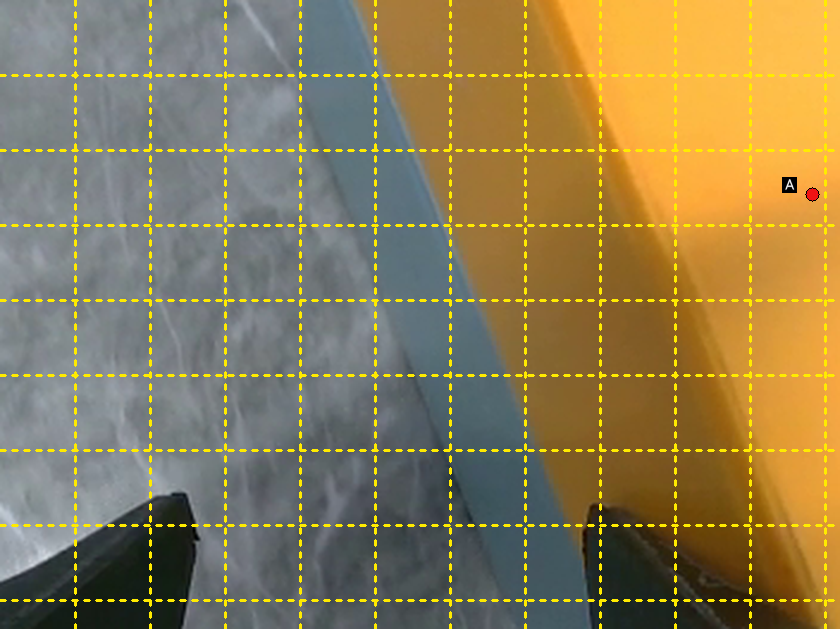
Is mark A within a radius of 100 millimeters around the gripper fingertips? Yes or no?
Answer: yes
